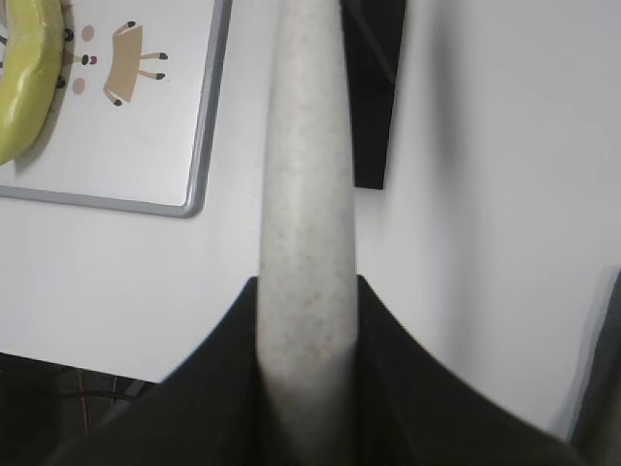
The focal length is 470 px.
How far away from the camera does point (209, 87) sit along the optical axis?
35.9 centimetres

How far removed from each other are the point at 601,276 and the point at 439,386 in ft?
0.97

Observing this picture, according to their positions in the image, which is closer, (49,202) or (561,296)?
(561,296)

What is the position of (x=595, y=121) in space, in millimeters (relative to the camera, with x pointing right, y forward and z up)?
(190, 322, 63)

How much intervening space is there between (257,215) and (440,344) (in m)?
0.16

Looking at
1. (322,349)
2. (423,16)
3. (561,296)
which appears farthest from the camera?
(423,16)

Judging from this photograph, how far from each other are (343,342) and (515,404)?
276 millimetres

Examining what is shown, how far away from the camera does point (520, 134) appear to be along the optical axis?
329mm

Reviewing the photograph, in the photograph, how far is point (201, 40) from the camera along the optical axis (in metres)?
0.36

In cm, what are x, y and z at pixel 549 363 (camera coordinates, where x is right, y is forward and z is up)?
(15.5, 31.5, -9.7)

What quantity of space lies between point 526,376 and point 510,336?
0.088ft

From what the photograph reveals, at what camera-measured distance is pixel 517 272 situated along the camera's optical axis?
1.056ft

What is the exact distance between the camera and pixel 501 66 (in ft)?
1.10

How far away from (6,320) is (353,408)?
1.234 ft

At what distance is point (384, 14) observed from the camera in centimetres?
34.7

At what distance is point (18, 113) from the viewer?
354 mm

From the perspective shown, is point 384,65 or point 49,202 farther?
point 49,202

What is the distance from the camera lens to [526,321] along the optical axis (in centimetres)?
31.9

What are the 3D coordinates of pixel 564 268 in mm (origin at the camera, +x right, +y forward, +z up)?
(167, 318, -35)

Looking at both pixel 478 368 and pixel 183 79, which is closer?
pixel 478 368

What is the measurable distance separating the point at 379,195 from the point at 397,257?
4.6 cm

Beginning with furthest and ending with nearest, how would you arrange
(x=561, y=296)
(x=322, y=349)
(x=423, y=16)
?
(x=423, y=16) > (x=561, y=296) > (x=322, y=349)

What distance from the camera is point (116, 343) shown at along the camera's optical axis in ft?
1.18
